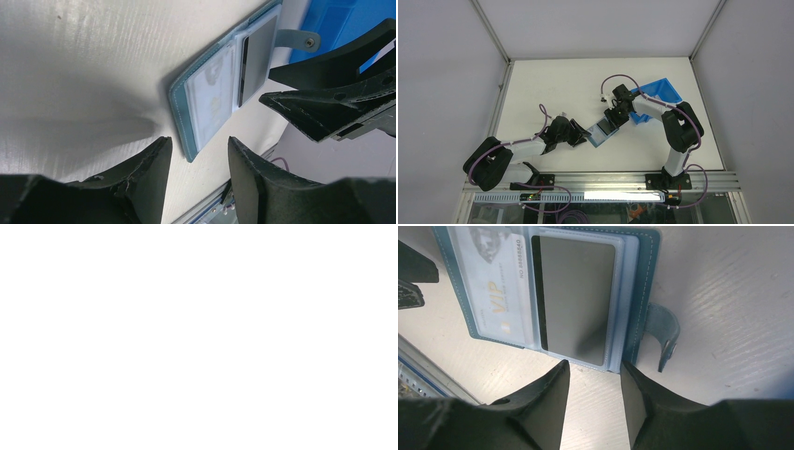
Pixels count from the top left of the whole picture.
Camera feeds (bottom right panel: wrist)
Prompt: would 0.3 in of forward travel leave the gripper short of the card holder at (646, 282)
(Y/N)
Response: Y.

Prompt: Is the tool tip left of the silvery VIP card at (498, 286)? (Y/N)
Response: N.

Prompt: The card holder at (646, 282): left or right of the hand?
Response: right

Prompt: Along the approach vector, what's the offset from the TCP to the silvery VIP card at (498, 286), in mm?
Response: 44

